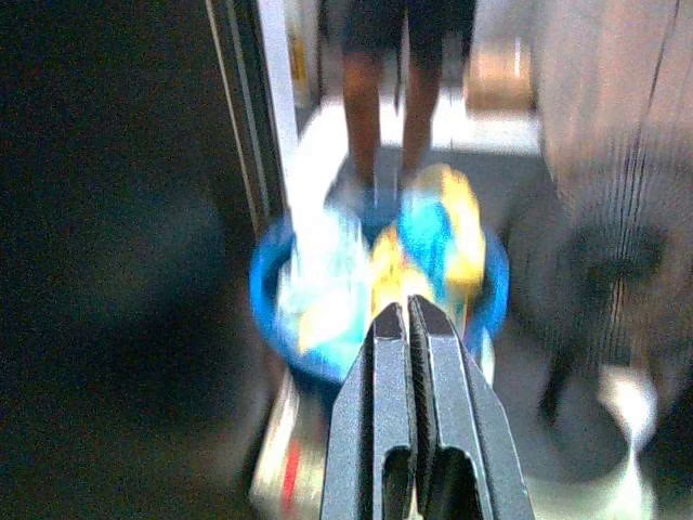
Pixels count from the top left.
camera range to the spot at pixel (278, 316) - 53.8 cm.
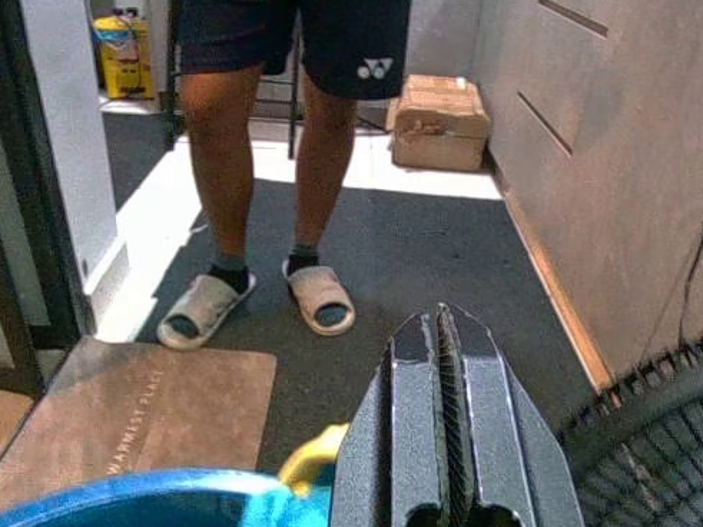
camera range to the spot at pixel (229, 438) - 97.5 cm.
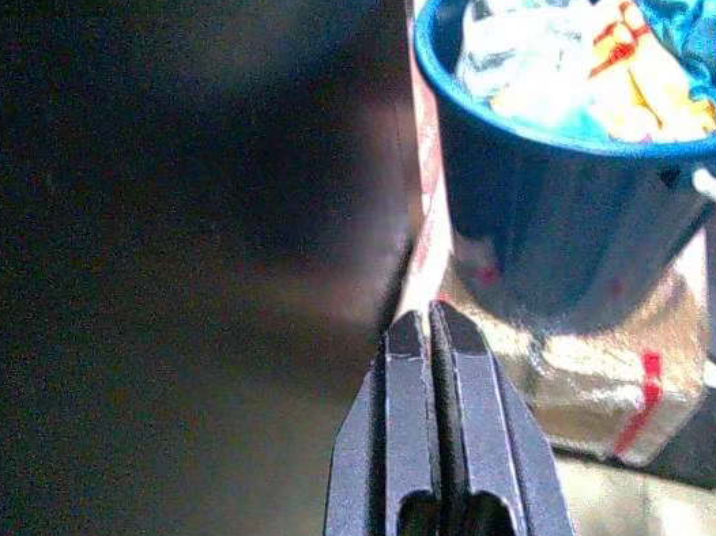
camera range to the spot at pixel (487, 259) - 51.1 cm.
